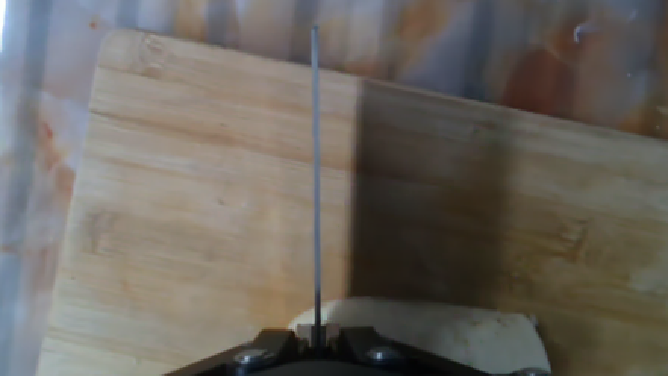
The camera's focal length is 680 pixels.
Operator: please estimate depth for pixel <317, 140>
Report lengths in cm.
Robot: 28.8 centimeters.
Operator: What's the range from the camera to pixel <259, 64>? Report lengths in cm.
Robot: 29.1 centimeters.
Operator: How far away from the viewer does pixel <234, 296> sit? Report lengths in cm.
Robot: 29.9 centimeters.
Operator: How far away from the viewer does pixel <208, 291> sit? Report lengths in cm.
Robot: 30.0 centimeters.
